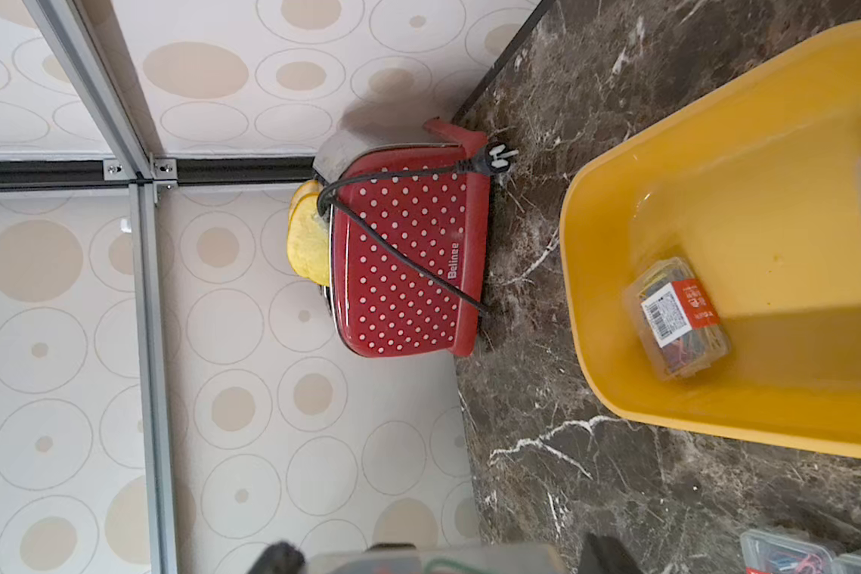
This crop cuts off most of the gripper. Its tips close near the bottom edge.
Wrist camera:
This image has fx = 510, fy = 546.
**For the shallow yellow plastic tub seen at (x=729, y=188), what's the left/right correction for the gripper? Roughly is fine.**
Right by 7 inches.

**In the direction the gripper is pointing, how far off is the shallow yellow plastic tub? Roughly is fine.**
10 inches.

